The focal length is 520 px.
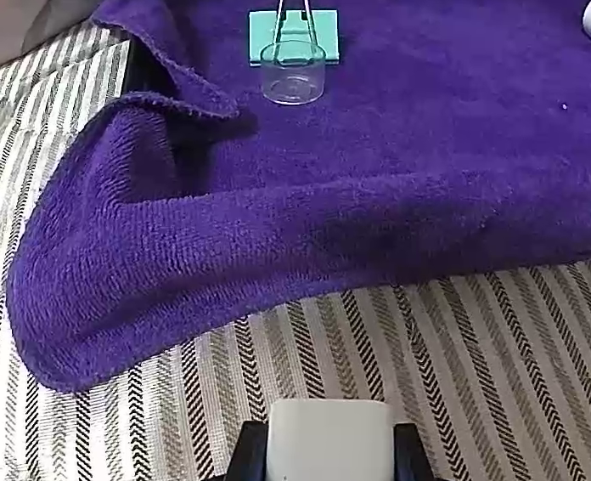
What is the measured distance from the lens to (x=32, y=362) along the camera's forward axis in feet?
0.419

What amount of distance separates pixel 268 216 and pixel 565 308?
9.9cm

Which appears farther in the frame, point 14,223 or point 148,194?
point 14,223

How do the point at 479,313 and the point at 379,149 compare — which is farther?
the point at 379,149

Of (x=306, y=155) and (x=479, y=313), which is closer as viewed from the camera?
(x=479, y=313)

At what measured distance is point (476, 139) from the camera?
200 mm

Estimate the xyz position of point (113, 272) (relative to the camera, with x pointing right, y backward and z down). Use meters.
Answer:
(-0.044, -0.120, 0.007)

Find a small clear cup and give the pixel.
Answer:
[295,78]

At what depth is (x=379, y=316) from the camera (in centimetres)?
14.7

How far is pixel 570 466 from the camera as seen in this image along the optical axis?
4.54 inches

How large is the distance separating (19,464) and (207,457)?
54mm

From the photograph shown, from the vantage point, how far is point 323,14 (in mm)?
232

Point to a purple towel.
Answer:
(421, 159)

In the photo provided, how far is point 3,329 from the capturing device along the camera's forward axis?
14.6 cm

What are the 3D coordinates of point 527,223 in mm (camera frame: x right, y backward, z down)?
(67, -141, -6)

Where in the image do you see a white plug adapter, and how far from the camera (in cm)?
(327, 472), 9.5 cm

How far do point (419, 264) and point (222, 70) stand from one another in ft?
0.450

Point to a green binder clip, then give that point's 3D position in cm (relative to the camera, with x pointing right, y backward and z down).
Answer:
(295,35), at (-0.1, -23.2, -9.7)

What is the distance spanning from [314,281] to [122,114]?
78 mm

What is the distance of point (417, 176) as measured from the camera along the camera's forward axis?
132 mm

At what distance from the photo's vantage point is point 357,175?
0.183 m
